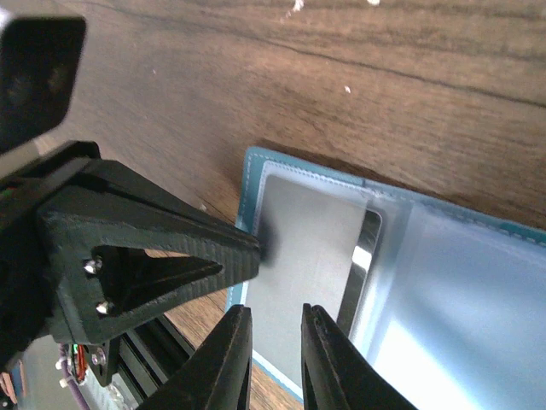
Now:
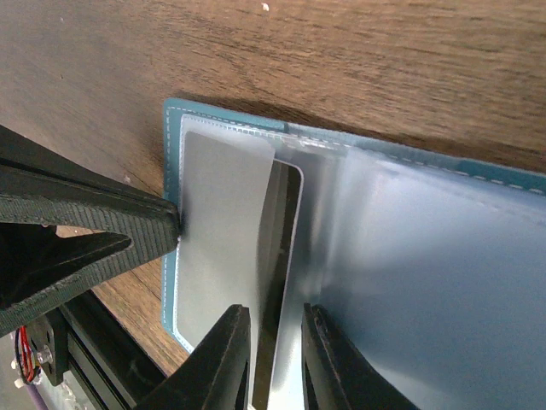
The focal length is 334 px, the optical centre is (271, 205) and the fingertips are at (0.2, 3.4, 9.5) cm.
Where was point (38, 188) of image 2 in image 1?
[154, 220]
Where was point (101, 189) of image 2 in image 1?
[202, 223]
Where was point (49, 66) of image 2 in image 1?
[135, 106]
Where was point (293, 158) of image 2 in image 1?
[369, 206]
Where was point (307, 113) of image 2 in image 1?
[378, 172]
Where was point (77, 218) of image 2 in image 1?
[185, 247]
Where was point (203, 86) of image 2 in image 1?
[286, 141]
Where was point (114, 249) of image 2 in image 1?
[206, 273]
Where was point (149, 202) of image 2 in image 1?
[239, 236]
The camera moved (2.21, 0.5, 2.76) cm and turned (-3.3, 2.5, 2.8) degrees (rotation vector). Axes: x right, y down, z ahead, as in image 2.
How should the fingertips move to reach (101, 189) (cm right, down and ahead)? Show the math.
Same point in image 1: (202, 223)
Lens distortion: small
Without the rotation = (202, 223) rotated by (3.3, -2.5, -2.8) degrees = (187, 208)
Parallax in x = 187 - 101 = 86 px
Pixels from centre = 187 - 271 = -84 px
Depth = (focal length * move right - pixels from centre * move ahead) / parallax = (334 * 2.21 - (-84) * 2.76) / 86 = (738.14 - (-231.84)) / 86 = 969.98 / 86 = 11.3 cm
Right of the camera = (x - centre x) * depth / focal length = (101 - 271) * 11.3 / 334 = -5.8 cm
Down from the camera = (y - centre y) * depth / focal length = (189 - 205) * 11.3 / 334 = -0.5 cm
From the fingertips = (right, down, depth) - fingertips = (-5.8, -0.5, 11.3) - (0.2, 3.4, 9.5) = (-6.0, -3.9, 1.8) cm
Between the fingers? no
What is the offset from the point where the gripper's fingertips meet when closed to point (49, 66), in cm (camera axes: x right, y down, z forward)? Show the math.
Same point in image 1: (135, 106)
Lens distortion: small
Without the rotation = (135, 106) rotated by (3.3, -2.5, -2.8) degrees = (110, 90)
Parallax in x = 110 - 49 = 61 px
Pixels from centre = 110 - 271 = -161 px
Depth = (focal length * move right - pixels from centre * move ahead) / parallax = (334 * 2.21 - (-161) * 2.76) / 61 = (738.14 - (-444.36)) / 61 = 1182.5 / 61 = 19.4 cm
Right of the camera ≈ -13.1 cm
Down from the camera ≈ -8.1 cm
From the fingertips = (right, down, depth) - fingertips = (-13.1, -8.1, 19.4) - (0.2, 3.4, 9.5) = (-13.3, -11.5, 9.9) cm
Between the fingers? no
